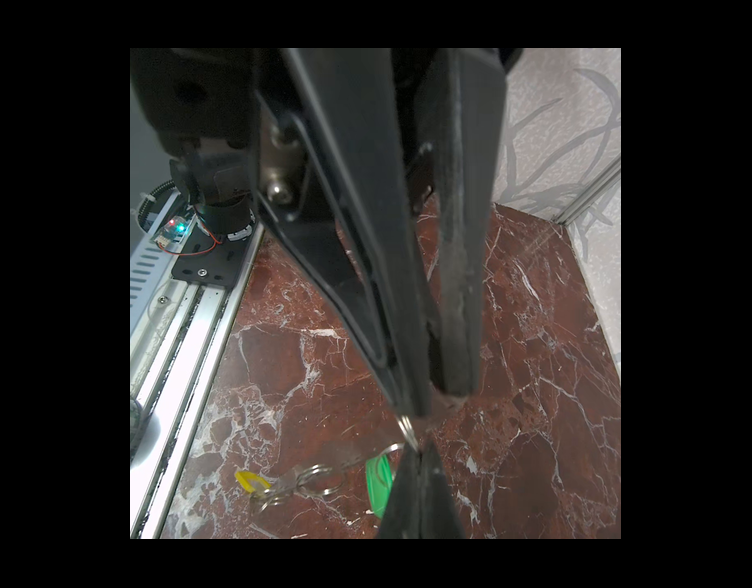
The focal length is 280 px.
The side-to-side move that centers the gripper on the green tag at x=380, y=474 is 1.6 inches to the left.
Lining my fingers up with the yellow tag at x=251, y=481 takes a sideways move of 6.8 inches to the left.
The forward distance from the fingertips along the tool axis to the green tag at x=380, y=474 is 5.8 inches.
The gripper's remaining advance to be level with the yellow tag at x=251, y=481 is 4.7 inches.
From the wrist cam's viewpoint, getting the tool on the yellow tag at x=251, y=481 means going down.
